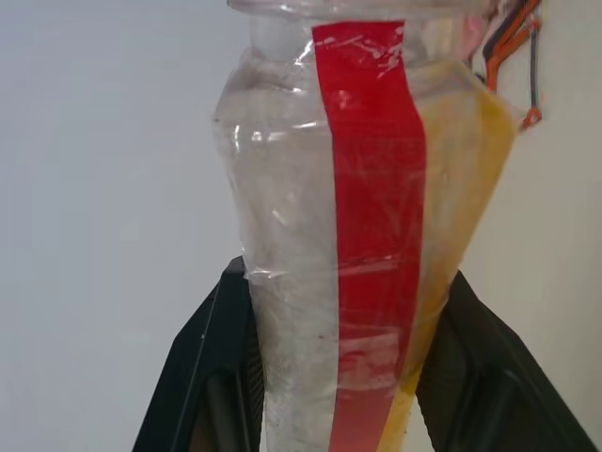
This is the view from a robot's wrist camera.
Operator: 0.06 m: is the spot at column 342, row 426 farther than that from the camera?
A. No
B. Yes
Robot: B.
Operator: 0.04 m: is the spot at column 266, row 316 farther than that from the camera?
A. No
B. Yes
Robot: B.
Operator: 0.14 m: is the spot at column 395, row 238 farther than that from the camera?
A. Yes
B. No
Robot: B.
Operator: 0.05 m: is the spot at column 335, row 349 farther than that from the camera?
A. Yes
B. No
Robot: A.
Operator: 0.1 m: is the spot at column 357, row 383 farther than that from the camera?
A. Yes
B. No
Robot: B.
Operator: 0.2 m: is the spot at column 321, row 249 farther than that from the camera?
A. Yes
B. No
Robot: B.
